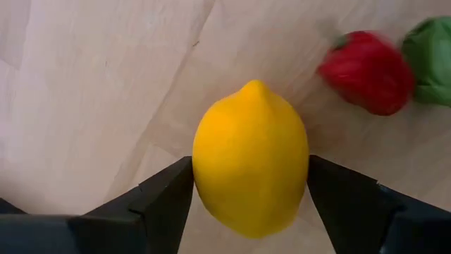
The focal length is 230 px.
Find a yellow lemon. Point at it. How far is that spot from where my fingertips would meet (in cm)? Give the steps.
Where the fingertips would meet: at (248, 169), depth ≈ 11.0 cm
Yellow lemon: at (251, 159), depth ≈ 8.4 cm
Forward = object depth − fingertip depth = 8.4 − 11.0 = -2.6 cm
Right of the fingertips ≈ -0.1 cm
Down from the fingertips ≈ -0.8 cm
Straight-line distance = √(forward² + right² + down²) = √((-2.6)² + (-0.1)² + (-0.8)²) = 2.7 cm
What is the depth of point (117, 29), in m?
0.125
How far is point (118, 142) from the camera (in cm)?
14.8
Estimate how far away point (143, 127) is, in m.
0.141
